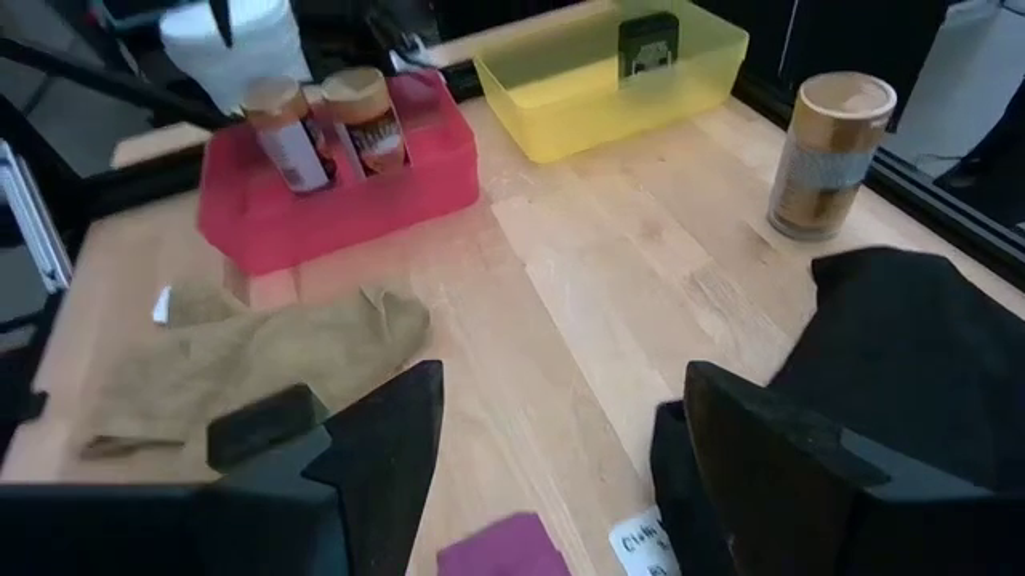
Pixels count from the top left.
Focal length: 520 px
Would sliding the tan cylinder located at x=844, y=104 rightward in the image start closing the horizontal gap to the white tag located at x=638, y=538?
no

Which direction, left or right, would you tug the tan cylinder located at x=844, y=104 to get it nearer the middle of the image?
left

